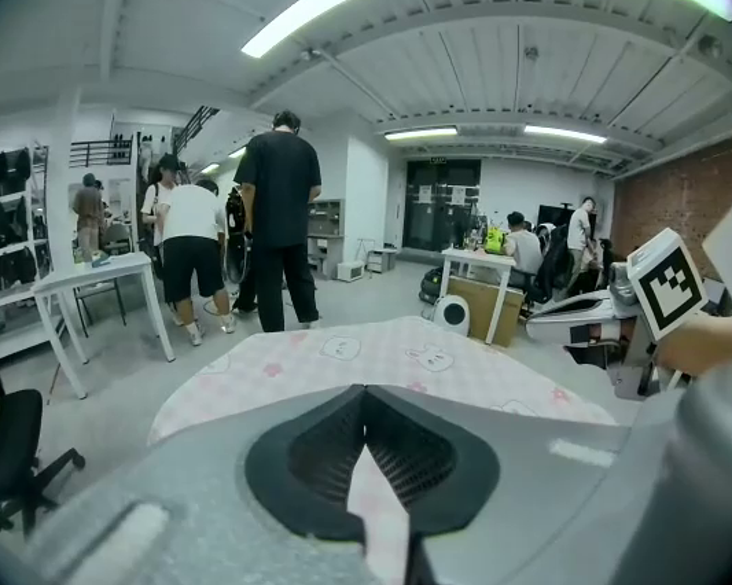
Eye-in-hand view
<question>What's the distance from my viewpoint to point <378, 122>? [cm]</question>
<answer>Depth: 311.9 centimeters.</answer>
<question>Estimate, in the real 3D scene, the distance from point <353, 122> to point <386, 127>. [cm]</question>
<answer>About 66.1 centimeters apart.</answer>
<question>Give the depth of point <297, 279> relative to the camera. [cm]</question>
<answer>About 154.2 centimeters from the camera.</answer>
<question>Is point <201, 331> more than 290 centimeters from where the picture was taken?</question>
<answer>No.</answer>
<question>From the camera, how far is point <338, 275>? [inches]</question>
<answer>Estimated at 130.0 inches.</answer>
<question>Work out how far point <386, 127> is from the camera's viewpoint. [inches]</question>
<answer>121.3 inches from the camera.</answer>
